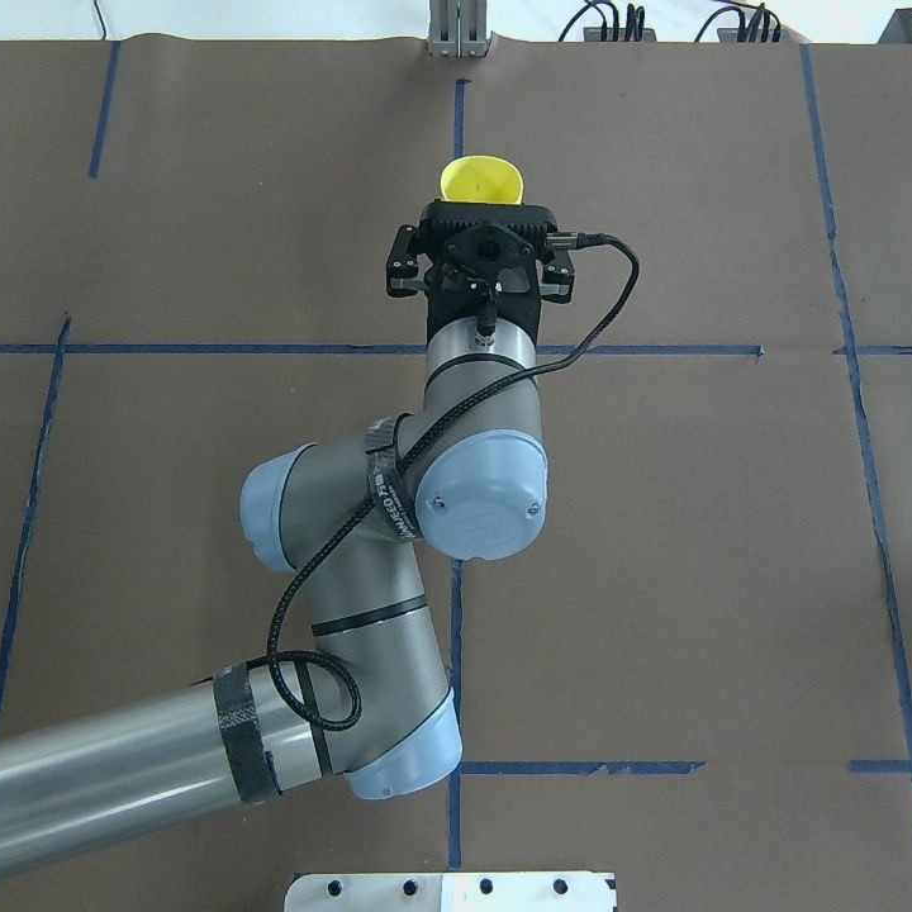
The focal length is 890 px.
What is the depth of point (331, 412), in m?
0.872
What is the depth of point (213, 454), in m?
0.857
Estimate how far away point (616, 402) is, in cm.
88.3
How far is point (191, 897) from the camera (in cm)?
71.7
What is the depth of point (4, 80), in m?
1.021
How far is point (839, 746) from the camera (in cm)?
76.5
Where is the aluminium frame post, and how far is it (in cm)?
(456, 28), 99.1 cm
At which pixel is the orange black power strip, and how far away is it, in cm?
(595, 23), 114.9 cm
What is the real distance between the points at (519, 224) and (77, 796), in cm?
41.6
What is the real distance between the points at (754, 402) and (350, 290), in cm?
42.7
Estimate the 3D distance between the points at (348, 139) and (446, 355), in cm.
52.1
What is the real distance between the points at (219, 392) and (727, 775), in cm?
59.3
